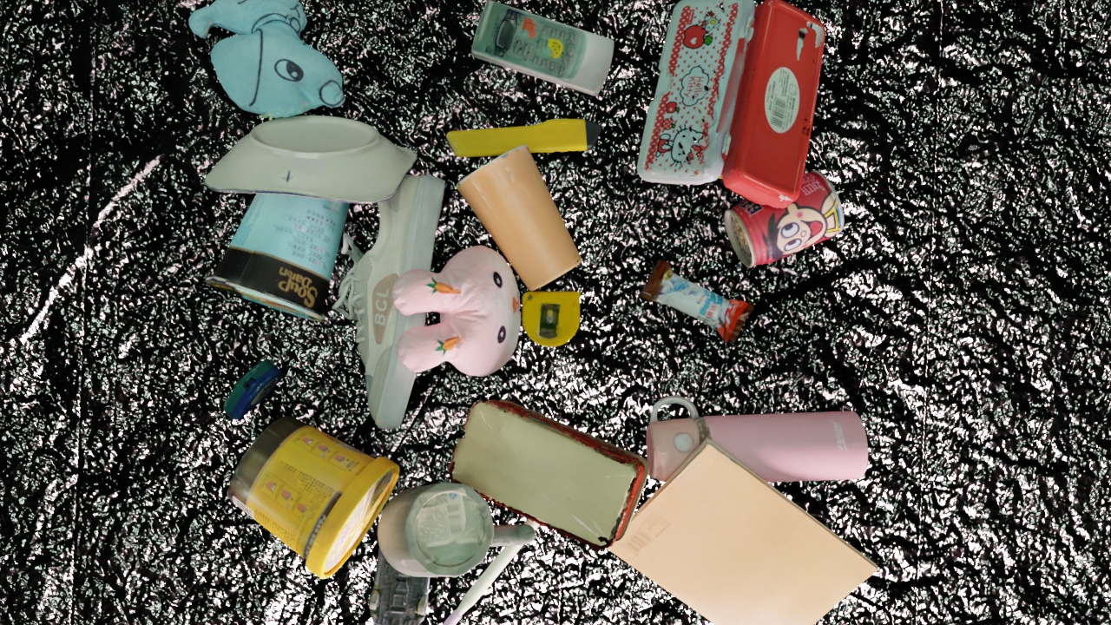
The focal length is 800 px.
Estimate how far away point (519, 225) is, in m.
0.718
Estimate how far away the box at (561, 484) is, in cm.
72.9
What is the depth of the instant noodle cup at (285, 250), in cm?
74.2
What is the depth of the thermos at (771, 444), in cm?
76.5
